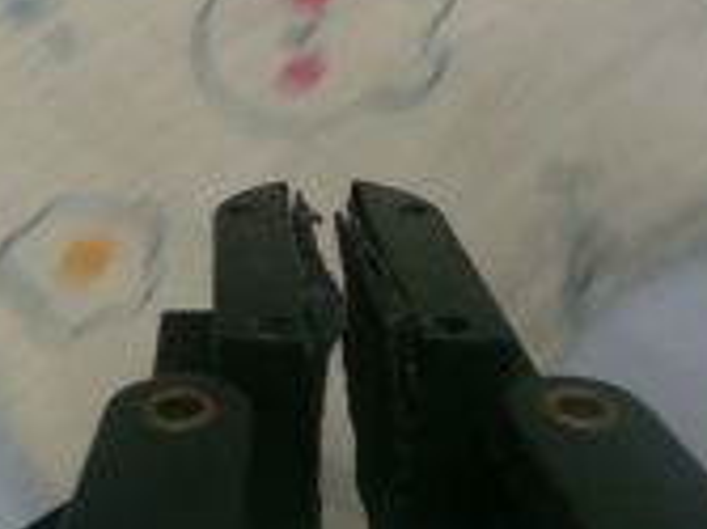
Compare point (x=374, y=78) with point (x=556, y=366): which one is closer to the camera?

Point (x=556, y=366).

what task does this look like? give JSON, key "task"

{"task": "handling a piece of cloth, possibly picking it up or folding it"}

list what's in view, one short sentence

A black two-jaw gripper and a cream patterned cloth on a pale surface.

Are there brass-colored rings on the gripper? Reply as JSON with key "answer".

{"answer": "yes"}

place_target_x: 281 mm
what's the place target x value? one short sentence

The place target x is 281 mm.

